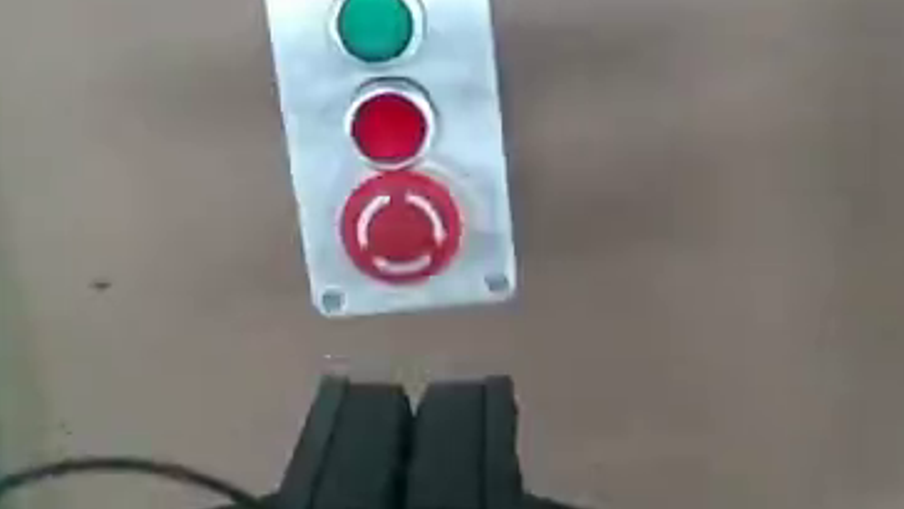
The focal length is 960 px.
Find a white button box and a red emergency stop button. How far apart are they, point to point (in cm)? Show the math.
White button box: at (378, 53), depth ≈ 30.1 cm
Red emergency stop button: at (398, 229), depth ≈ 30.7 cm
Gap in the image plane ≈ 5.6 cm
Depth gap = 30.7 − 30.1 = 0.6 cm
Distance = √(gap in the image plane² + depth gap²) = √(5.6² + 0.6²) = 5.6 cm
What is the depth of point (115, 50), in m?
0.378
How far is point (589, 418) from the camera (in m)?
0.419
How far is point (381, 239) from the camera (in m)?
0.306
